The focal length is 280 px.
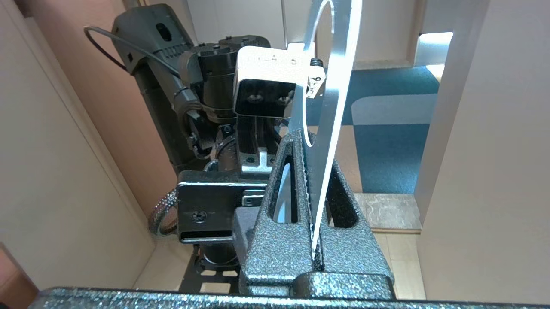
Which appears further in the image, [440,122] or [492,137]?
[440,122]

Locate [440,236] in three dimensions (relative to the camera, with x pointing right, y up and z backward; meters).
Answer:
(0.531, -0.261, -0.887)

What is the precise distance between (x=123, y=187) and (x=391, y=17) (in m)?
2.65

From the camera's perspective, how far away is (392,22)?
2.59 metres

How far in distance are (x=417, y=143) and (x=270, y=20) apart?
1.83m

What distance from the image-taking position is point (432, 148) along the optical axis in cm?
111.1

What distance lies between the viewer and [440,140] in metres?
1.01

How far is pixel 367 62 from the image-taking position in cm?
286.2

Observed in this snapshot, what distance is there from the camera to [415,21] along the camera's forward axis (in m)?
2.53

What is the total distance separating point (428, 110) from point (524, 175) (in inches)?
67.87

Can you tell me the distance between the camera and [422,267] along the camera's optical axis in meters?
1.07

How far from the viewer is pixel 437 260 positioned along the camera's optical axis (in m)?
0.90

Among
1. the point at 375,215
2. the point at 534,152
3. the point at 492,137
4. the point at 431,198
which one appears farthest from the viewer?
the point at 375,215

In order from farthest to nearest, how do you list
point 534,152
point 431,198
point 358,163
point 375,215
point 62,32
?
point 358,163 → point 375,215 → point 431,198 → point 62,32 → point 534,152

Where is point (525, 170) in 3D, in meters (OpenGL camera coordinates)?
(0.436, -0.027, -0.479)

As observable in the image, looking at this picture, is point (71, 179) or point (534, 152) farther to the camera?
point (71, 179)

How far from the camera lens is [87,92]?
896mm

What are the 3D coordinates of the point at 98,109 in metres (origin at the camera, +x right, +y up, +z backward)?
(-0.599, 0.155, -0.933)

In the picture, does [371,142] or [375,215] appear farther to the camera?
[371,142]

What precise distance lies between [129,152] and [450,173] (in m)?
1.10

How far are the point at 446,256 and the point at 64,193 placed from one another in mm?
1194

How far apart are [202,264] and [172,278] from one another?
709 mm

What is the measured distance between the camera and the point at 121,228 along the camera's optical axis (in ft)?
3.61
